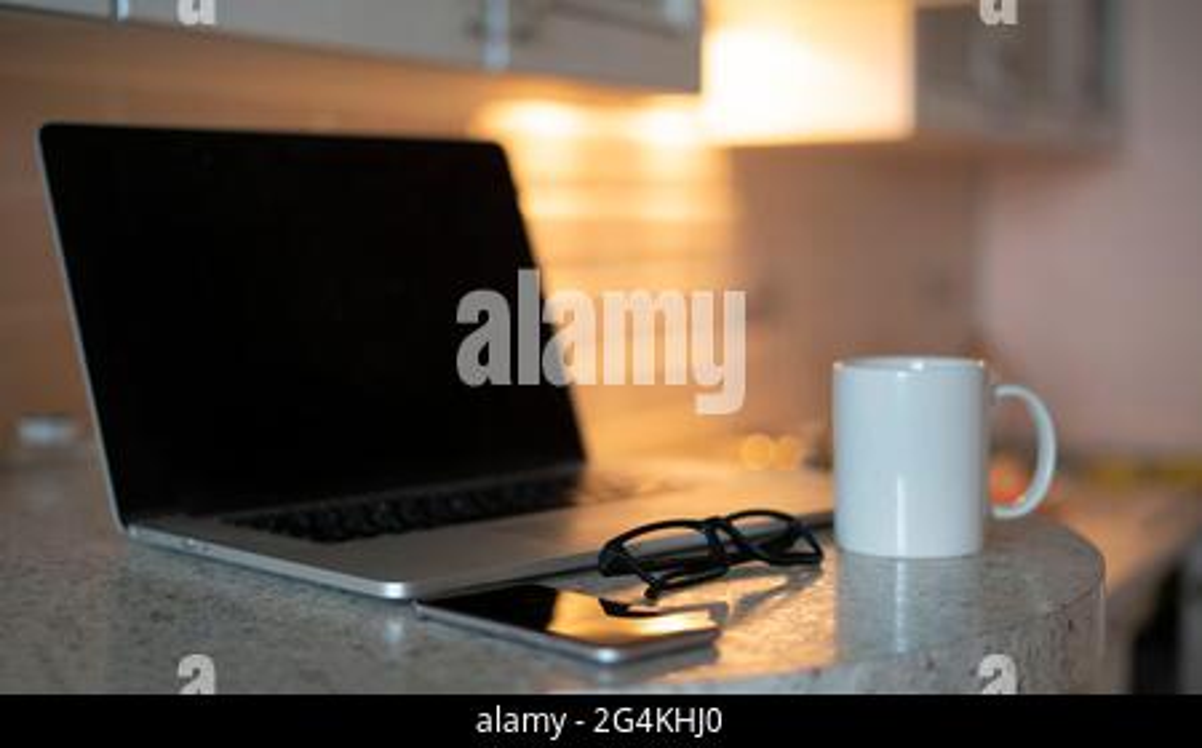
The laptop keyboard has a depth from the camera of 4.0ft.
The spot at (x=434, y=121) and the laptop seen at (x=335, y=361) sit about 1.3ft from each other.
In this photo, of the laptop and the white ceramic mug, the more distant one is the laptop.
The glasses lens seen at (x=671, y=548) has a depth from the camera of 3.7ft.
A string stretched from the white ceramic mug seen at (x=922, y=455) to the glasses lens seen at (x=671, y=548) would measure 0.4ft.
